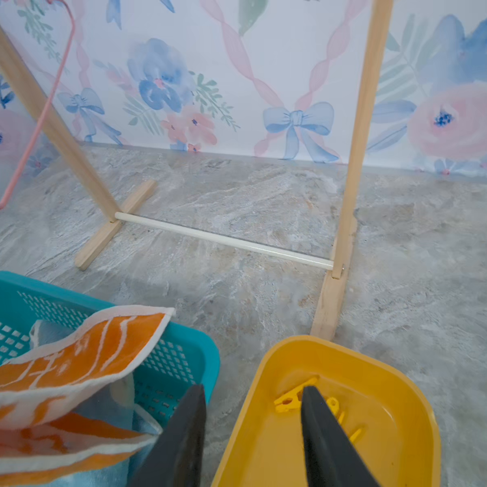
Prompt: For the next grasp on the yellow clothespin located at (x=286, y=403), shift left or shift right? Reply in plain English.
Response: To line up with the yellow clothespin located at (x=286, y=403), the gripper must shift right.

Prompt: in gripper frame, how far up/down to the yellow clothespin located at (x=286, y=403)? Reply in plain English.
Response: The up/down offset of the yellow clothespin located at (x=286, y=403) from the tool axis, in the gripper's own frame, is 0.202 m down.

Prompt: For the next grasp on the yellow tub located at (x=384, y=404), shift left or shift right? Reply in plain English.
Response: To line up with the yellow tub, the gripper must shift right.

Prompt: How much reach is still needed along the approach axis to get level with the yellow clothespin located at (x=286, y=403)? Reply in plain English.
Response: The gripper's remaining advance to be level with the yellow clothespin located at (x=286, y=403) is 0.139 m.

